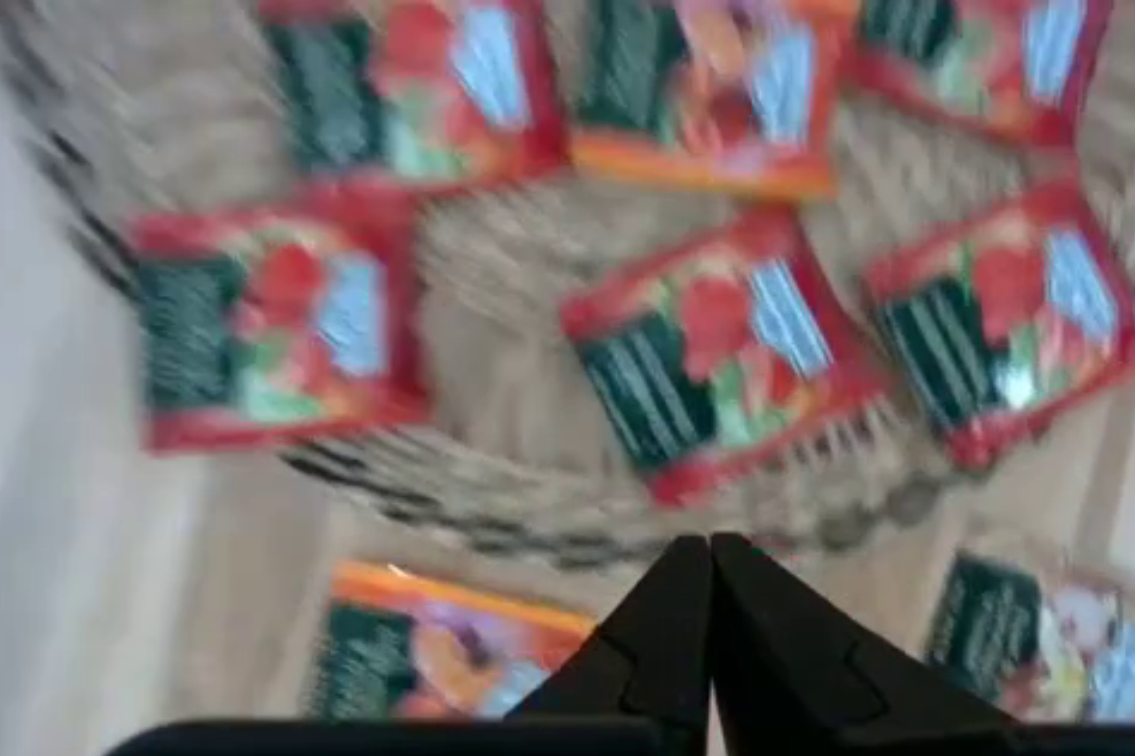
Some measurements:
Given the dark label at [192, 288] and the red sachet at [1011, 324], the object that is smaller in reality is the dark label.
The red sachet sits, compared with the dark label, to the right in the photo.
